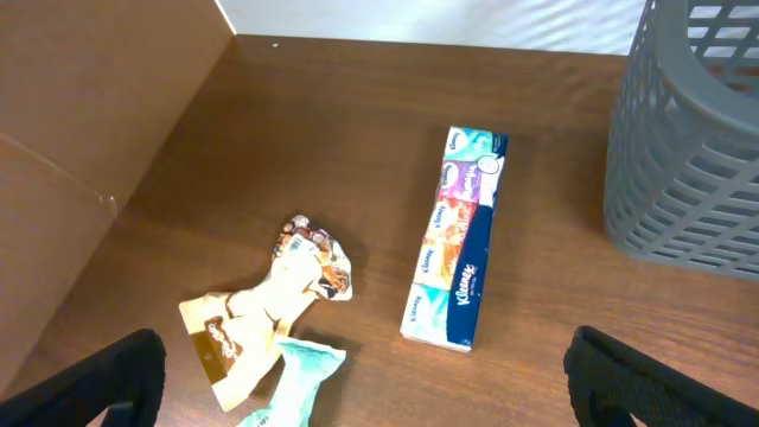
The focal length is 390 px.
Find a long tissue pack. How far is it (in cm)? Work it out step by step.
Location: (441, 313)
Opposite edges: (426, 230), (488, 244)
Size in pixels = sqrt((488 - 426)**2 + (244 - 230)**2) = 64 px
True size ~ 7.0 cm
Depth = focal length * true size / size in pixels = 390 * 7.0 / 64 = 42.7 cm
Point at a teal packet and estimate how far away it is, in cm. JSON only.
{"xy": [314, 359], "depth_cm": 42.9}
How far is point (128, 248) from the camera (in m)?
0.58
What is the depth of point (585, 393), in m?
0.07
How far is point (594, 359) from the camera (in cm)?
7.5
